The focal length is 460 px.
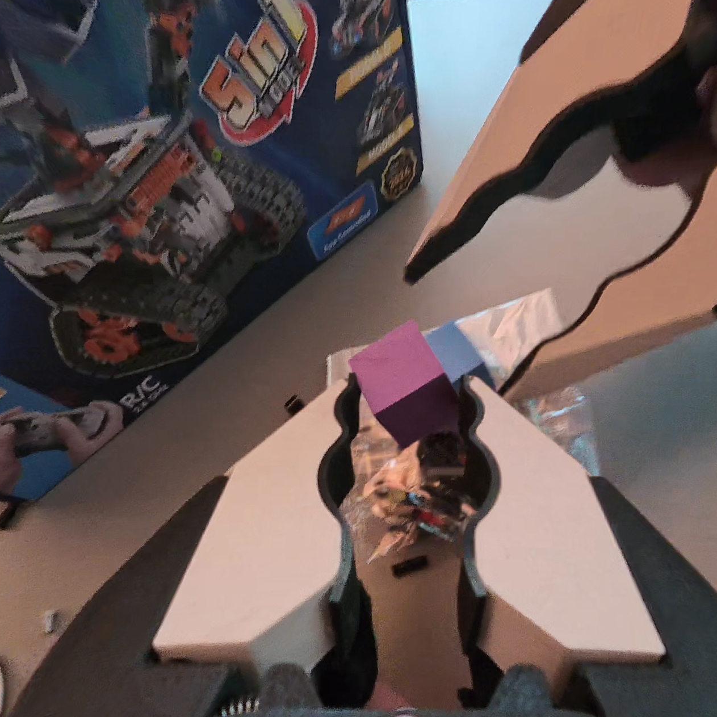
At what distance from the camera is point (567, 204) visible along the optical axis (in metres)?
0.280

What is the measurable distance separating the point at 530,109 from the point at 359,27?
0.476ft

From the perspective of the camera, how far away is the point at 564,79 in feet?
0.417

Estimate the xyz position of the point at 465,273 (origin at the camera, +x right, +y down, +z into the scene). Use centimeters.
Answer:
(6.5, -4.7, 27.5)

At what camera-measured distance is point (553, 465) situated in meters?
0.089

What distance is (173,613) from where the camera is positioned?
0.214ft

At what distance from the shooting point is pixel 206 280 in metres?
0.263

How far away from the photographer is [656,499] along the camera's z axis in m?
0.174

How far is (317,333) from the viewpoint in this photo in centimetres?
28.4

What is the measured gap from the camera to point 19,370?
228 mm

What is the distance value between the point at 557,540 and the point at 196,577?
0.060 m

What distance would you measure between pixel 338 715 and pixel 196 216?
23.2 centimetres

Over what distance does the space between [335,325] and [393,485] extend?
11.1 centimetres

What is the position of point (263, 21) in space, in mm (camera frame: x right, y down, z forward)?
(-35, -131, 214)

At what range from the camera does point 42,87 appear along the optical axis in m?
0.183

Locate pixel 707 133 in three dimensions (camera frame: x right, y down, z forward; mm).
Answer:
(109, -68, 144)

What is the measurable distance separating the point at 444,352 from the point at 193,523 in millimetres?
114

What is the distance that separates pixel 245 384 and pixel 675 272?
225mm
